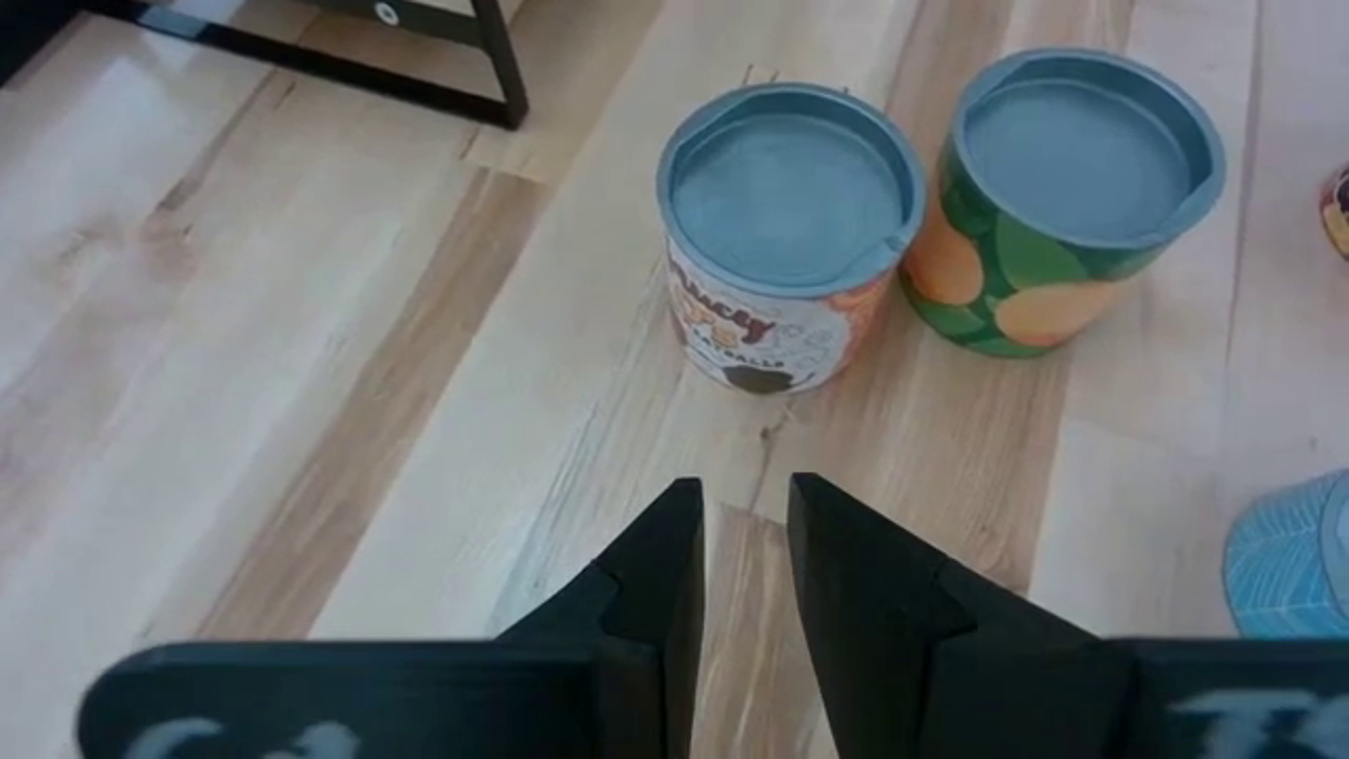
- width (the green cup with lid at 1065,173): 60 mm
